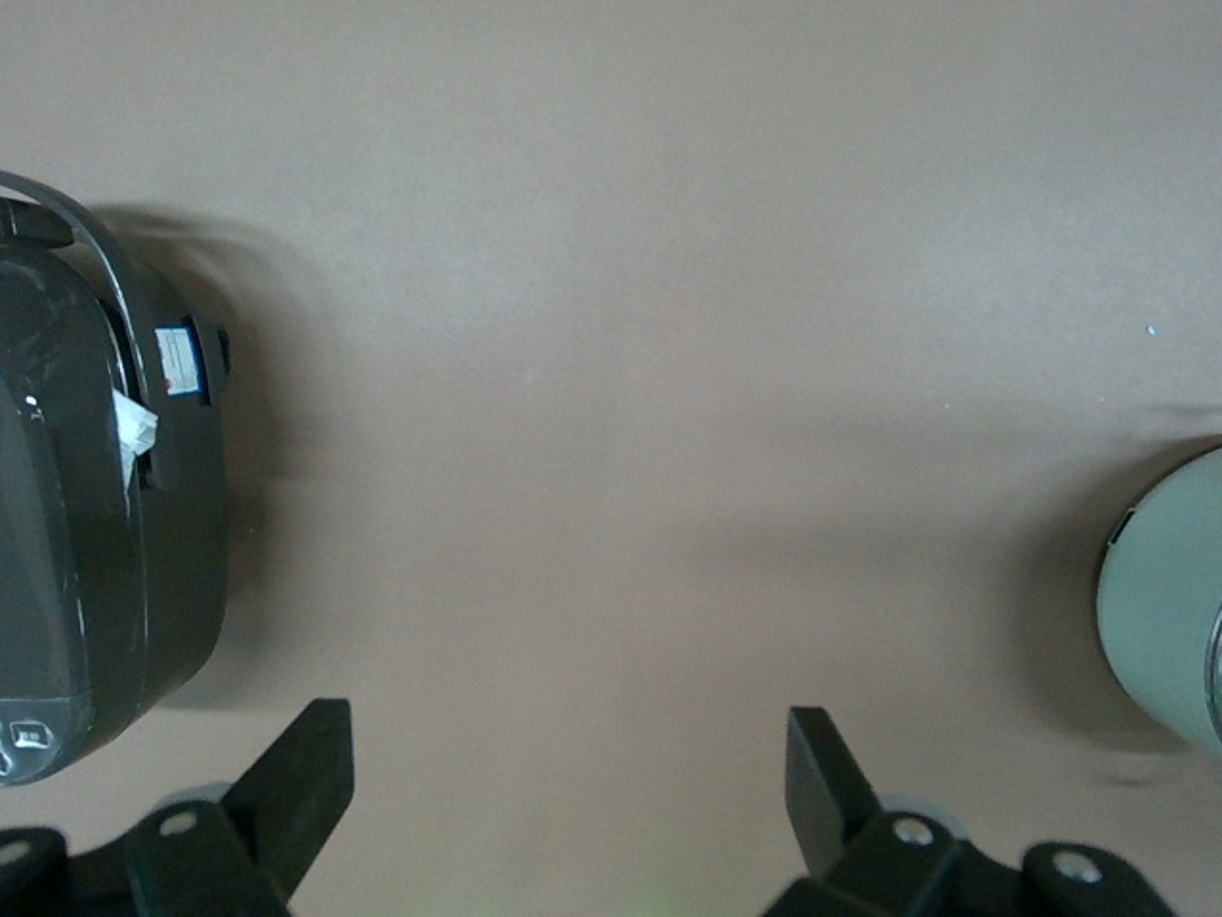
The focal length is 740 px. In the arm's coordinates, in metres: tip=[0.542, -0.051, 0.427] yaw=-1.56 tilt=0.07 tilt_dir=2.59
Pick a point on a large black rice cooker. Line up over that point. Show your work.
Large black rice cooker: pixel (86, 556)
Spot straight below the gripper: (625, 464)
Error right in the picture ≈ -0.317 m
Error up in the picture ≈ -0.027 m
Picture right, in the arm's axes = (cos(yaw), sin(yaw)) = (cos(-1.56), sin(-1.56)) = (0.011, -1.000)
Picture up, in the arm's axes = (-sin(yaw), cos(yaw)) = (1.000, 0.011)
Move = error right × picture right + error up × picture up = -0.317 × (0.011, -1.000) + (-0.027) × (1.000, 0.011) = (-0.030, 0.317) m
Target = tip + move = (0.542, -0.051) + (-0.030, 0.317) = (0.512, 0.266) m
Length of the move = √((-0.030)² + 0.317²) = 0.318 m
Already lined up (within 0.02 m)? 0.318 ≥ 0.02, so no
